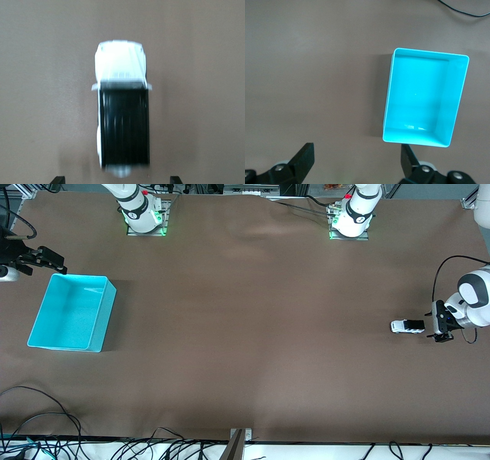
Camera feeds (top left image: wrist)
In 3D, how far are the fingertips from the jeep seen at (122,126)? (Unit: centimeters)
5.9 cm.
